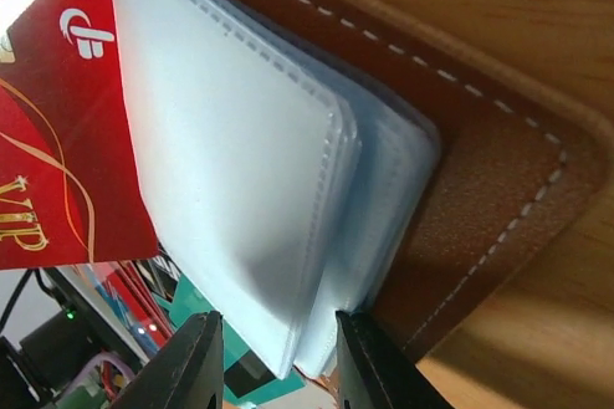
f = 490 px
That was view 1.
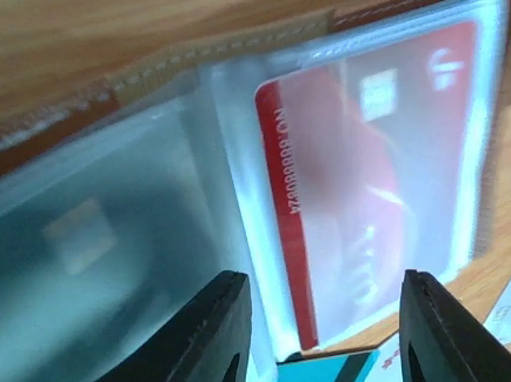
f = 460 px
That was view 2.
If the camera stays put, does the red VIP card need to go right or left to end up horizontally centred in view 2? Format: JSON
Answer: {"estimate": "left"}
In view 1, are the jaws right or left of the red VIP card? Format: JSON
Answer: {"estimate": "right"}
